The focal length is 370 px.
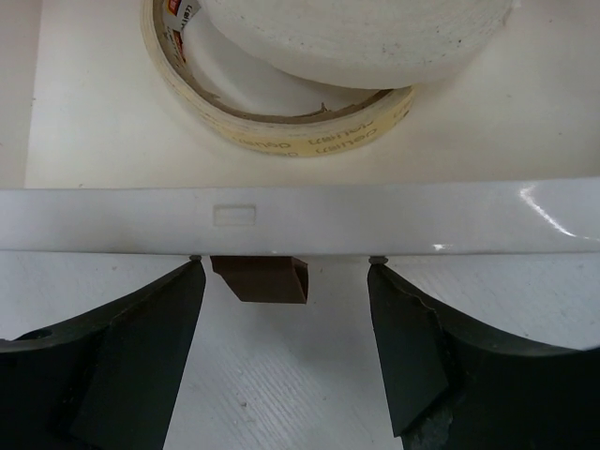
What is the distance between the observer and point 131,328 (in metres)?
0.09

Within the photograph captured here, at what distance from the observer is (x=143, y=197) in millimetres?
119

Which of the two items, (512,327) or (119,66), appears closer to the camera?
(512,327)

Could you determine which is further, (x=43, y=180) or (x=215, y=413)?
(x=43, y=180)

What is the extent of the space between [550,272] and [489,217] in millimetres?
126

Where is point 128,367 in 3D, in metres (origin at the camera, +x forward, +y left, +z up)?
(0.086, 0.040, -0.032)

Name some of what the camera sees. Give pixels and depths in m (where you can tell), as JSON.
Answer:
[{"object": "brown handle", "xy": [262, 280], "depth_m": 0.148}, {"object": "beige tape ring", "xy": [281, 131]}, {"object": "white tape ring", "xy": [365, 41]}]

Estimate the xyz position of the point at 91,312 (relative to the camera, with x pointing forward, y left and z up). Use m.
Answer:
(0.092, 0.053, -0.021)

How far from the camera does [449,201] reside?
107mm

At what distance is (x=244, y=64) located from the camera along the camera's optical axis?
229 millimetres

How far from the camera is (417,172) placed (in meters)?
0.21

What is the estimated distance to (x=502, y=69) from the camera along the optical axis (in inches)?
8.36

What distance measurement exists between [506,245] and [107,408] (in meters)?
0.11

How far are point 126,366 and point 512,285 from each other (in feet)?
0.64

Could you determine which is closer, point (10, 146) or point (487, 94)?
point (487, 94)

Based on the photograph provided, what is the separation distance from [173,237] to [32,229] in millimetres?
50

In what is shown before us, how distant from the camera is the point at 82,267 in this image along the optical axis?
0.756ft

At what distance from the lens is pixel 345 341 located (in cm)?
20.5
